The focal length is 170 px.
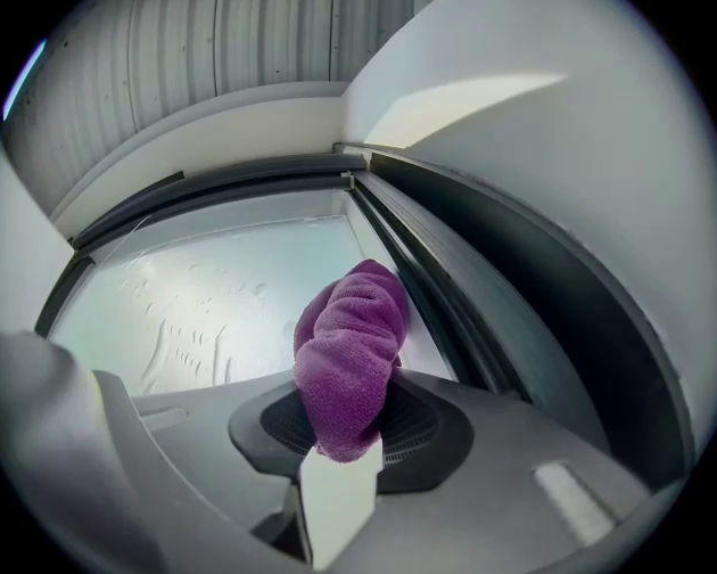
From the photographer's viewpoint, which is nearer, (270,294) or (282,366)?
(282,366)

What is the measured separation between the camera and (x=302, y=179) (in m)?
0.23

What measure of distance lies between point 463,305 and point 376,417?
2.89 inches

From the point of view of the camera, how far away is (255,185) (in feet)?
0.71

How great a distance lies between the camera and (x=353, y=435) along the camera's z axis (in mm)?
70

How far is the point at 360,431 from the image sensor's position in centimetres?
7.1

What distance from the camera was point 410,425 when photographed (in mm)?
65

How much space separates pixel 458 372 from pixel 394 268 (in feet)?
0.30

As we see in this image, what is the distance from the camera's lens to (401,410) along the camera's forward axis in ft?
0.23

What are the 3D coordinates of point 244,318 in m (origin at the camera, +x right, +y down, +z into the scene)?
(-0.116, 0.033, 0.155)

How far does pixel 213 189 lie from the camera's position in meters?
0.20

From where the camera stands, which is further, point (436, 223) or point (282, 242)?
point (282, 242)

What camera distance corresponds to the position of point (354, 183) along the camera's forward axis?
24.0cm

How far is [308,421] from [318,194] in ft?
1.00

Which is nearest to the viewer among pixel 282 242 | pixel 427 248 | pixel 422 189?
pixel 427 248

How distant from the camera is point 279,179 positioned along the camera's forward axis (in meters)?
0.23

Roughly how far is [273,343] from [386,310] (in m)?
0.11

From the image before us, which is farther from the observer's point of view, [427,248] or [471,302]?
[427,248]

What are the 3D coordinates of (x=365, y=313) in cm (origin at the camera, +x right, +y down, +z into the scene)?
(0.4, 1.6, 9.9)

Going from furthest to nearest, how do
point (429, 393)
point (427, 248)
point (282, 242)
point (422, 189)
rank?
1. point (282, 242)
2. point (422, 189)
3. point (427, 248)
4. point (429, 393)

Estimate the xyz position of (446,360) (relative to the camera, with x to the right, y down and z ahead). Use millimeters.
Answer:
(50, 42, 88)

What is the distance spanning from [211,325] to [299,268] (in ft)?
0.40
